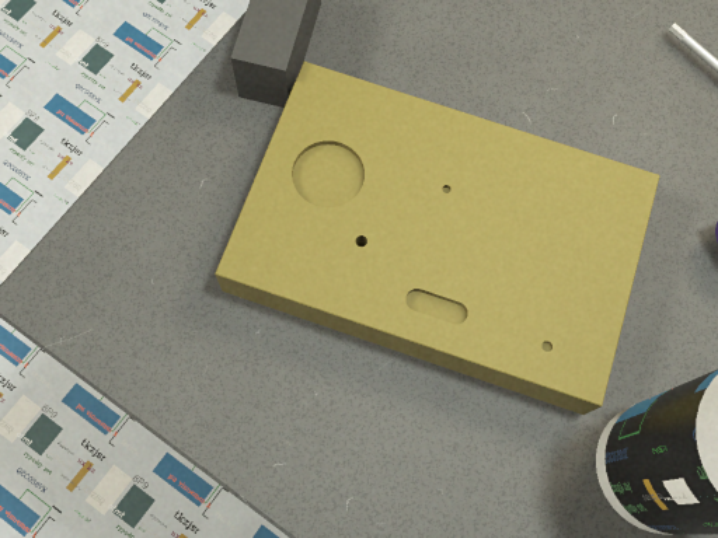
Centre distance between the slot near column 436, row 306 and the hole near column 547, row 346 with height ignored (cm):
5.8
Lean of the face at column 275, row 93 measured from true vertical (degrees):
0
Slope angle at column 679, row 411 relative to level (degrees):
90
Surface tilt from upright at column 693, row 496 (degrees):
0
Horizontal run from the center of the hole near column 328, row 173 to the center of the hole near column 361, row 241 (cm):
4.1
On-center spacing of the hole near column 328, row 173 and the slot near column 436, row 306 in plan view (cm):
9.0
